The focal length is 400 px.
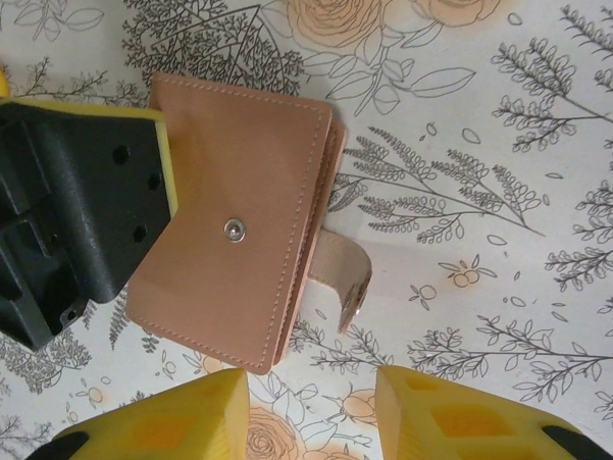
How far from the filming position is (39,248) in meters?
0.102

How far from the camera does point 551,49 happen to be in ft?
0.402

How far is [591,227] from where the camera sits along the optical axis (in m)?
0.128

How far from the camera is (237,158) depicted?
14.3cm

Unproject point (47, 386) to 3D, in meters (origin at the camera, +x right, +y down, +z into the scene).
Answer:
(-0.150, 0.090, 0.227)

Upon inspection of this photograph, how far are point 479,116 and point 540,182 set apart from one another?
0.029 m

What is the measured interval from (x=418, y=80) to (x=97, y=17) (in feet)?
0.451

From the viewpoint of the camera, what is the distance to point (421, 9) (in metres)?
0.131

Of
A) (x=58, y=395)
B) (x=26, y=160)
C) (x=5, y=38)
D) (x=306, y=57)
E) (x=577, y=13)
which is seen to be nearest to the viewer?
(x=26, y=160)

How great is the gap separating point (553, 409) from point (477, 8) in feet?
0.465

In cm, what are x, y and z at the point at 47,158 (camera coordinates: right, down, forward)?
(-6.2, -1.7, 9.4)

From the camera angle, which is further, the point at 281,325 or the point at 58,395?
the point at 58,395

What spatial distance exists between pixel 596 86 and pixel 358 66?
0.244ft

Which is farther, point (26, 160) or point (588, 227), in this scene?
point (588, 227)

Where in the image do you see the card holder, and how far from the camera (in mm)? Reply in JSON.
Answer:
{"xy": [239, 225], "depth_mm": 147}

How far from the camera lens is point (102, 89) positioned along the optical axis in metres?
0.175

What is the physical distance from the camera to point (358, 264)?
0.154 metres

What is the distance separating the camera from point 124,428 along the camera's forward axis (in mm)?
65
